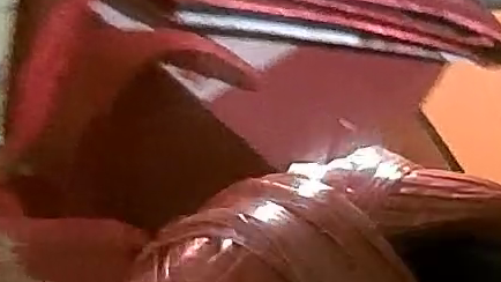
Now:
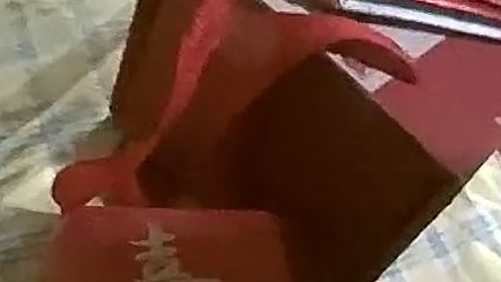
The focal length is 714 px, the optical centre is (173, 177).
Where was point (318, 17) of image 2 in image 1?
[156, 32]
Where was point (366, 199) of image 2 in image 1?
hidden
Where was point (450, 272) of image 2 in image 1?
out of view
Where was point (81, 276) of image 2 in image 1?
out of view
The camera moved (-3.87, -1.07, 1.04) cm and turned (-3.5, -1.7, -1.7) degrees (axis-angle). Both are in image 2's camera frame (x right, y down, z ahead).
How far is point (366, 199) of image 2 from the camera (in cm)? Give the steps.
Same point in image 1: hidden, so can't triangulate
Depth by eye ≈ 20.7 cm
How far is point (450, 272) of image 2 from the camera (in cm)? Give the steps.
Same point in image 1: out of view, so can't triangulate
Depth by eye ≈ 28.8 cm
